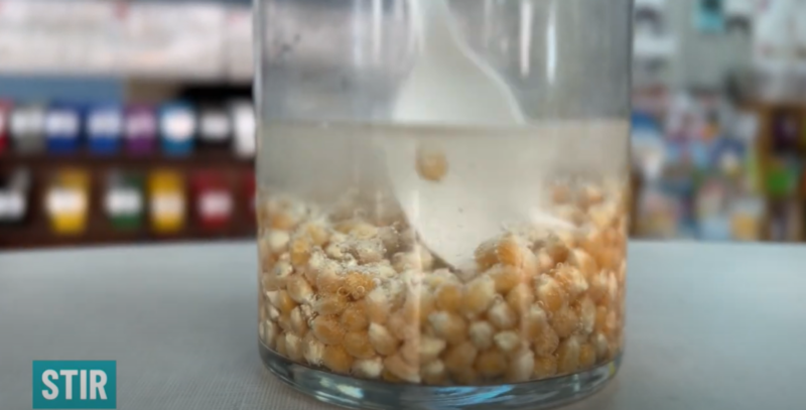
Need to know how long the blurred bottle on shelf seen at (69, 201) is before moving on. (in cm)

9.5 centimeters

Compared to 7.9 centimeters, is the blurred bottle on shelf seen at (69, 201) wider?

No

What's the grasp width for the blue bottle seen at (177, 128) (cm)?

5.4 centimeters

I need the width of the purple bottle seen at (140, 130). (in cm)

4.7 centimeters

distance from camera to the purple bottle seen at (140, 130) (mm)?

1660 millimeters

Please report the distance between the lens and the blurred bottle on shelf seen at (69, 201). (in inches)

65.4 inches

